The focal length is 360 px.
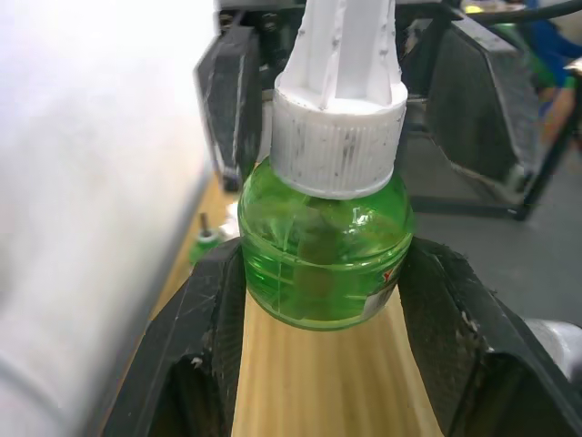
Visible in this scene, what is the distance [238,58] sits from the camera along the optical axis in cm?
8.1

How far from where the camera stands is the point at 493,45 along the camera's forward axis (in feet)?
0.23

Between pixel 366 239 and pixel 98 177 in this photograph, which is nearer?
pixel 366 239

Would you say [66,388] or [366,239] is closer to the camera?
[366,239]

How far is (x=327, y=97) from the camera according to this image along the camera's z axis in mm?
62

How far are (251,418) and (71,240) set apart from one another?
18.8cm

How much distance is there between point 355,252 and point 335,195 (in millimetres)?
13

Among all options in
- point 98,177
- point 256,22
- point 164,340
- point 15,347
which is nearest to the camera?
point 164,340

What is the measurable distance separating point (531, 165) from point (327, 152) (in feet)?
0.12

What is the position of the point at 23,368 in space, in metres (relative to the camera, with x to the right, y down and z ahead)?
(-0.161, 0.094, 0.215)

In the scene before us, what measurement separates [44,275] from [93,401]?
127 millimetres

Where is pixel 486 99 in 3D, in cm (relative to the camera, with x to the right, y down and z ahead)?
(3.9, -2.2, 6.9)

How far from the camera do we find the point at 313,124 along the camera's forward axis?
0.204 feet

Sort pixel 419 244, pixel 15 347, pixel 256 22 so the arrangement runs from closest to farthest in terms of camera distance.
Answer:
pixel 419 244 < pixel 256 22 < pixel 15 347

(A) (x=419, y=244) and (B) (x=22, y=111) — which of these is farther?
(B) (x=22, y=111)

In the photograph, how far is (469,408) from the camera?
6.1 centimetres

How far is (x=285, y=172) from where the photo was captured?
0.07 m

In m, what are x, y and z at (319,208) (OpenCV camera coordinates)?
(0.006, -0.001, 0.071)

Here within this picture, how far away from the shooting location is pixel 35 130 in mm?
224

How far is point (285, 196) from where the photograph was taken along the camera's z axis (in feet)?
0.24

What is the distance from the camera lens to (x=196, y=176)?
1.853ft

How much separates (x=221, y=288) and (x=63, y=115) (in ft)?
0.81

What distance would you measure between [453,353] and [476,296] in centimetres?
1.1
